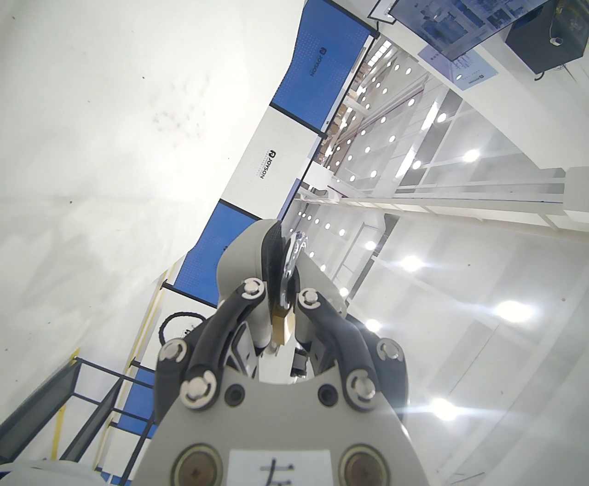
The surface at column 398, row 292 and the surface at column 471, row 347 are 2.53 m apart.
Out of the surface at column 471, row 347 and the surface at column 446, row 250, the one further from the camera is the surface at column 446, row 250.
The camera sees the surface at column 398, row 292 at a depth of 7.65 m.
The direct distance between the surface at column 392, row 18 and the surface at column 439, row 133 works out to 6.34 m.
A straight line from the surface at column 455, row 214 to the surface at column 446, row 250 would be 1.12 m long.
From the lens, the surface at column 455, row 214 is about 6.51 m away.
